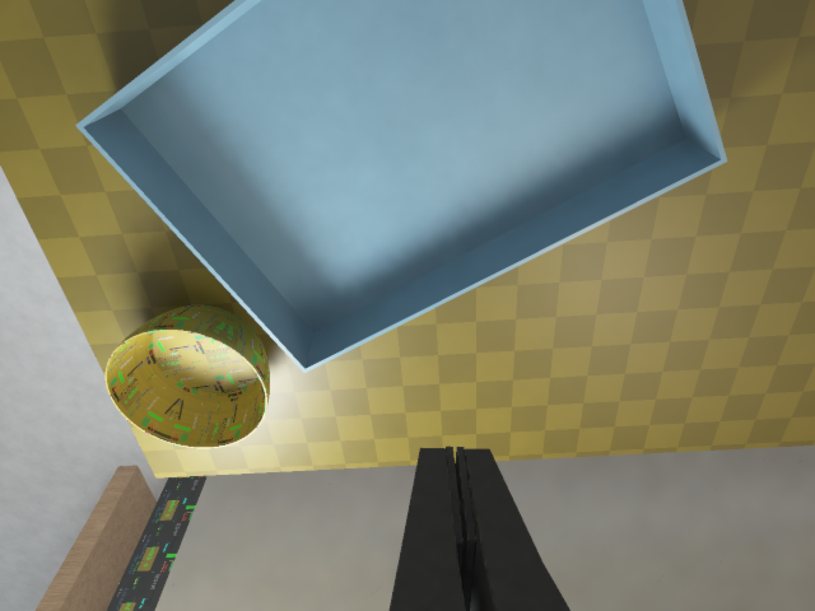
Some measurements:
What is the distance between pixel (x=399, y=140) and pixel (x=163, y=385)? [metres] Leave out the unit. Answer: 0.331
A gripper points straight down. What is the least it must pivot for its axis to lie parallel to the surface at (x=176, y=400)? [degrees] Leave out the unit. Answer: 19
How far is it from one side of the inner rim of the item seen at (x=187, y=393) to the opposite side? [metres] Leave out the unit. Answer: 0.135
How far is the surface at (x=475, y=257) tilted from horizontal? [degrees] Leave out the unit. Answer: 90
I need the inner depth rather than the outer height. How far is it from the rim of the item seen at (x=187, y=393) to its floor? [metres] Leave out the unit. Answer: 0.059
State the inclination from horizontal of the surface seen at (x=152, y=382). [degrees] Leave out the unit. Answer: 71
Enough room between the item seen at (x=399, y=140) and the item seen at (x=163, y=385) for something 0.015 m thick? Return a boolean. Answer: true
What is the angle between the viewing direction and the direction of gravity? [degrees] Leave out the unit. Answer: 33
